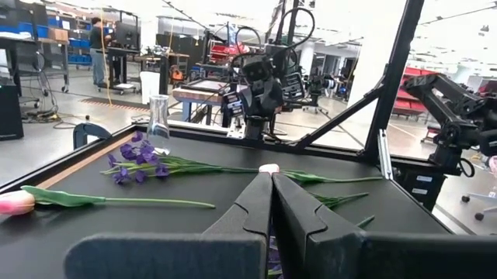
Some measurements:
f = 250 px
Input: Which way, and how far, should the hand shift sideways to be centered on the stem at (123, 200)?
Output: 22.3 cm to the left, more or less.
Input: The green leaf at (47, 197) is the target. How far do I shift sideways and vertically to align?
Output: The move is 31.1 cm to the left and 14.8 cm down.
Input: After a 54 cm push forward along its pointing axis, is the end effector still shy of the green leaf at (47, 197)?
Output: no
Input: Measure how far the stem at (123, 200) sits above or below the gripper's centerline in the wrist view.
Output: Moving 17.9 cm down aligns it.
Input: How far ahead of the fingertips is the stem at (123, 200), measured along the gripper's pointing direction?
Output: Roughly 26.1 cm ahead of the tips.
